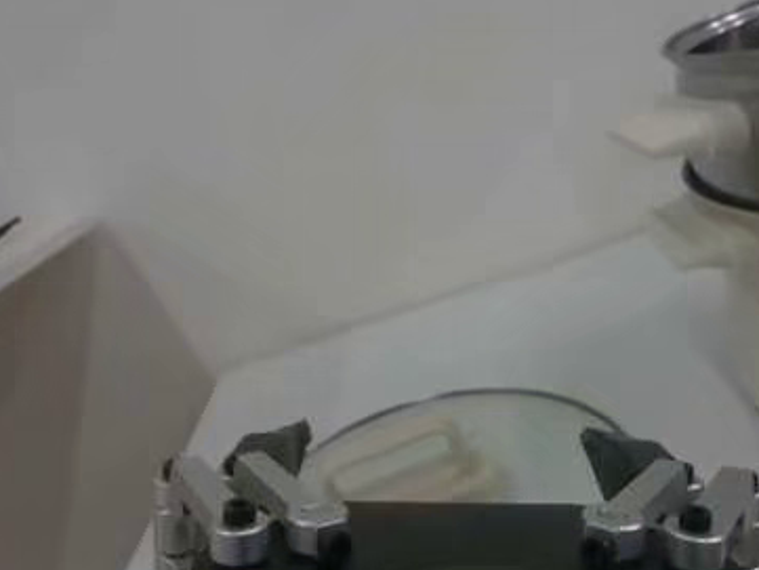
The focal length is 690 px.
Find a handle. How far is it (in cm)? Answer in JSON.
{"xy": [686, 127], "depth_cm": 31.8}
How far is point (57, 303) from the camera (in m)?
0.71
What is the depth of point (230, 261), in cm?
70.8
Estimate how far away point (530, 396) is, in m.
0.50
